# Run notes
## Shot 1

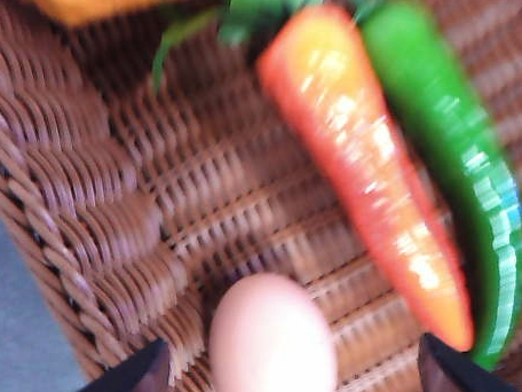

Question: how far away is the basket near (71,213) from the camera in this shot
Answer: About 0.162 metres

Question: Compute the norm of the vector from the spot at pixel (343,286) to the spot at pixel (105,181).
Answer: About 0.101 metres

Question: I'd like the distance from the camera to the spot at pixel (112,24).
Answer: About 0.213 metres

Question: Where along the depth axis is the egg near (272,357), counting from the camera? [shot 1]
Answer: About 0.167 metres

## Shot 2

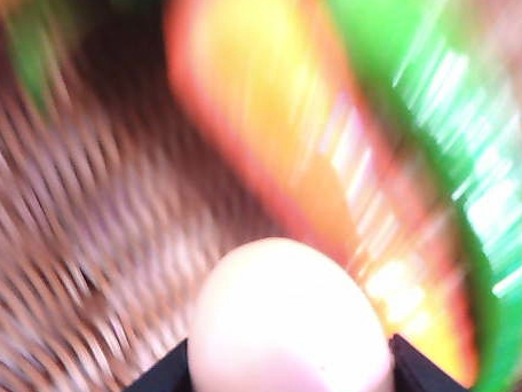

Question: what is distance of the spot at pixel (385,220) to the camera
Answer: About 0.154 metres

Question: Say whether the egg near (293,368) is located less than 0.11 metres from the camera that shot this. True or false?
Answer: True

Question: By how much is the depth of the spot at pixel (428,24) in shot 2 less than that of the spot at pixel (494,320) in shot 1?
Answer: 0.056 metres

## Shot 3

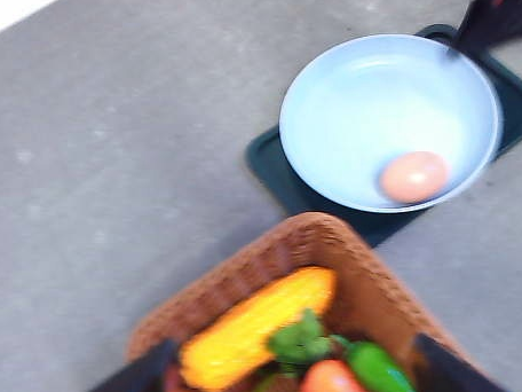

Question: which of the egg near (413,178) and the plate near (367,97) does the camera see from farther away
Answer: The plate

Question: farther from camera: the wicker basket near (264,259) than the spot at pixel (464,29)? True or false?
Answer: False

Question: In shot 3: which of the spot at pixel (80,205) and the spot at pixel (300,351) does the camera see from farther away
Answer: The spot at pixel (80,205)

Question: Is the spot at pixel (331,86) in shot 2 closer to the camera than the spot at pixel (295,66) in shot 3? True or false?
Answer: True

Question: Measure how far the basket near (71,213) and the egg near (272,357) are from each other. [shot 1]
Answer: About 0.077 metres

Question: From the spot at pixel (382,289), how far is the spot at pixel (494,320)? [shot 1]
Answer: About 0.045 metres

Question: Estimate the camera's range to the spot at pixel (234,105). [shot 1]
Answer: About 0.216 metres

